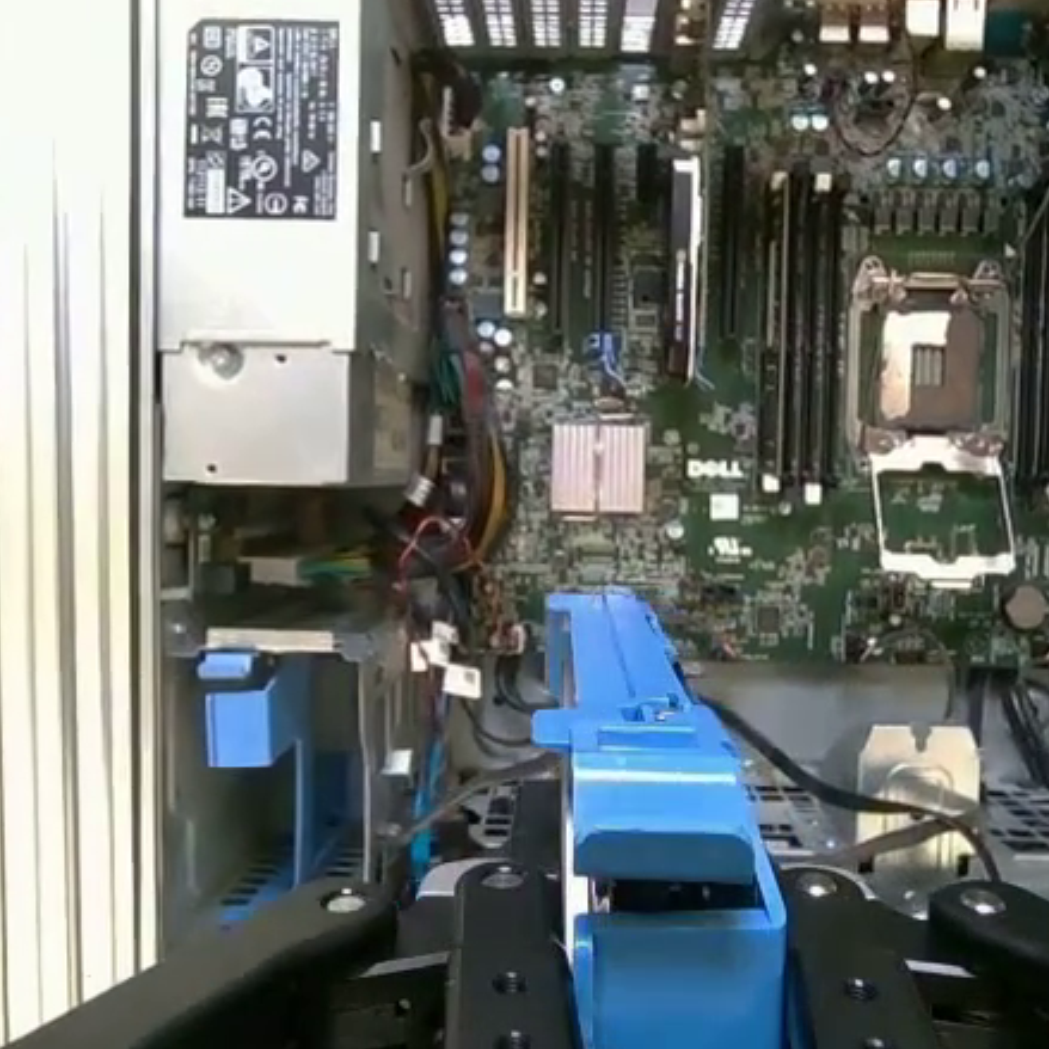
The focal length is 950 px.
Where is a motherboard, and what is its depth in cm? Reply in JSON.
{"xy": [789, 352], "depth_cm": 45.1}
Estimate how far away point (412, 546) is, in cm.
38.3
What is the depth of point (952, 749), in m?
0.380
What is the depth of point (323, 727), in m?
0.380
